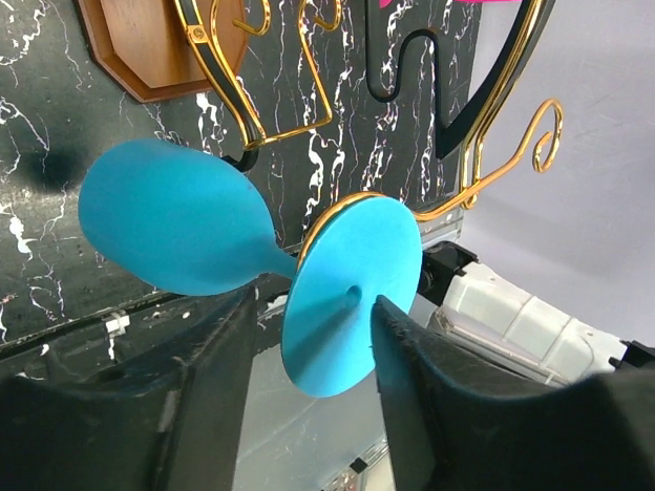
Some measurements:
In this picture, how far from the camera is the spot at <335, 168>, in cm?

52.7 centimeters.

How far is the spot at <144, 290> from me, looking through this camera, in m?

0.382 meters.

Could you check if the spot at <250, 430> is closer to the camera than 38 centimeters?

No.

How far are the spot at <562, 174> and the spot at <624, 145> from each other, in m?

0.093 meters.

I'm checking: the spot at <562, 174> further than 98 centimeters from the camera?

No.

